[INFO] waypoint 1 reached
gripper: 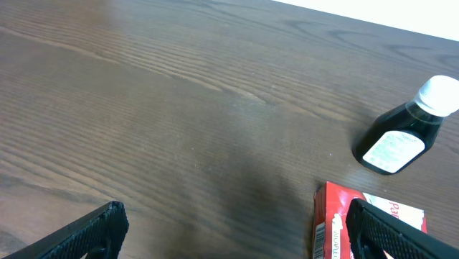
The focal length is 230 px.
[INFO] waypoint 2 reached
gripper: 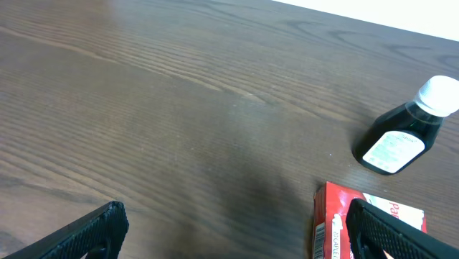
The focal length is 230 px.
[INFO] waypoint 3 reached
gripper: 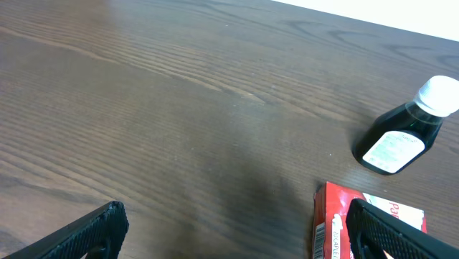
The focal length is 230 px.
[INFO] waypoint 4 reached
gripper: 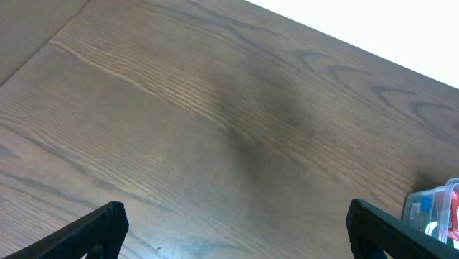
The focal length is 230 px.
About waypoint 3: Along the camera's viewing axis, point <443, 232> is 22 cm out.
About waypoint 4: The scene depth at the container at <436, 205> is 38 cm.
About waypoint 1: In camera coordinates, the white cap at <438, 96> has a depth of 19 cm.
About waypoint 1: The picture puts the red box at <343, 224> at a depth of 8 cm.
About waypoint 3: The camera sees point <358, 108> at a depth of 33 cm.
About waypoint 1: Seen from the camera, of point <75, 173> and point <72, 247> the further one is point <75, 173>.
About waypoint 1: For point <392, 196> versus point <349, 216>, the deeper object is point <392, 196>.
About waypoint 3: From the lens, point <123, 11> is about 44 cm away.
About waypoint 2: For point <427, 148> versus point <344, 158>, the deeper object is point <344, 158>.
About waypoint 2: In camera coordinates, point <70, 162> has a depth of 23 cm.
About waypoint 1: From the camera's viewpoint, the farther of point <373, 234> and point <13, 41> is point <13, 41>.
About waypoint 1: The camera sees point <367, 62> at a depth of 40 cm.
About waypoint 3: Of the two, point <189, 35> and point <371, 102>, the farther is point <189, 35>.
